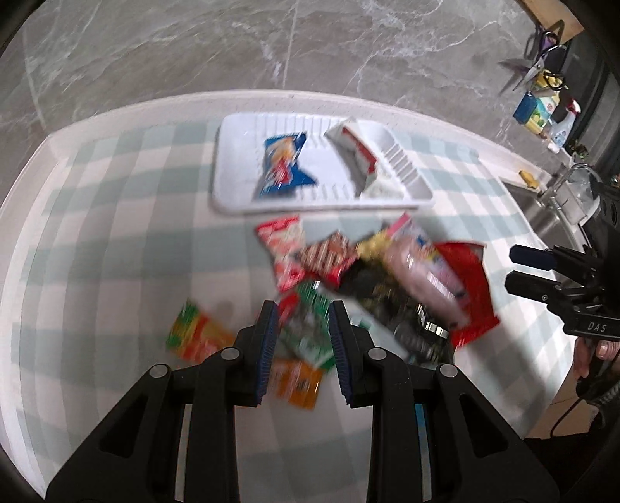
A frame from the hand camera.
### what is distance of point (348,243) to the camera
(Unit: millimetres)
roughly 262 millimetres

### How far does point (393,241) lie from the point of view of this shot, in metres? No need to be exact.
roughly 0.24 metres

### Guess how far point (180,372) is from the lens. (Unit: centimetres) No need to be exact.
roughly 7 centimetres

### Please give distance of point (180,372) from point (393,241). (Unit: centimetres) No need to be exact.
roughly 22 centimetres

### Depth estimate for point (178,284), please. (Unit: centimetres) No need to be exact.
roughly 22 centimetres

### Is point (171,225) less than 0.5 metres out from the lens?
yes

